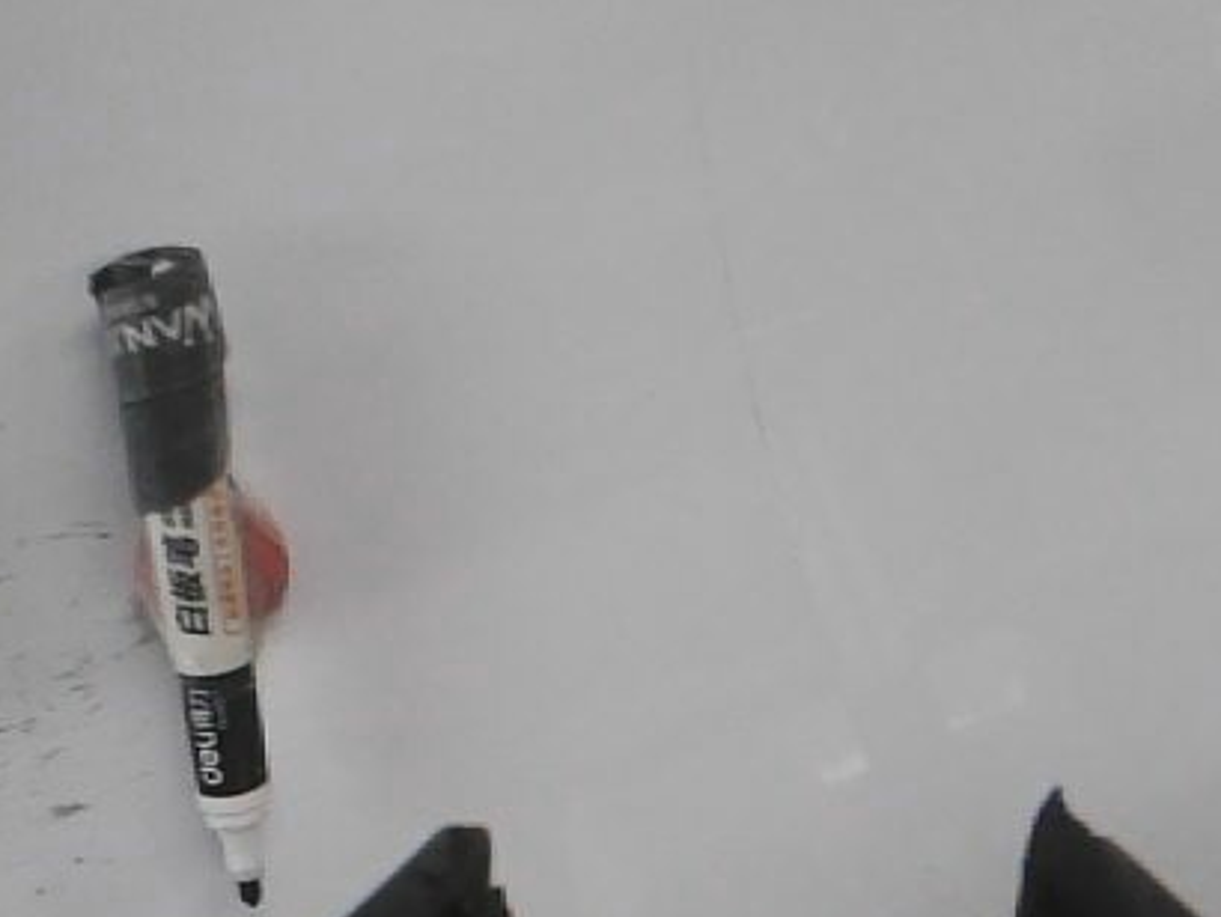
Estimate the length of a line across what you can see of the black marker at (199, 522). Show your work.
Real size: about 11.9 cm
Edge pixels: (144, 250), (261, 828)
Apparent size = sqrt((261 - 144)^2 + (828 - 250)^2) = 590 px
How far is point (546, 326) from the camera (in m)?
0.312
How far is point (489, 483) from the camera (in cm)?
32.2
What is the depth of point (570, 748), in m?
0.352
